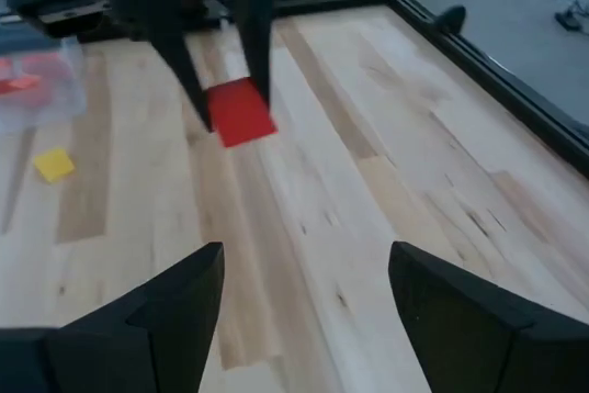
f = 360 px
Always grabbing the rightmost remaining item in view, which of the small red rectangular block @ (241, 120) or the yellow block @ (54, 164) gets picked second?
The yellow block
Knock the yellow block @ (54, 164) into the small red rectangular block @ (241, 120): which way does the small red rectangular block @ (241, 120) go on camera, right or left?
Right
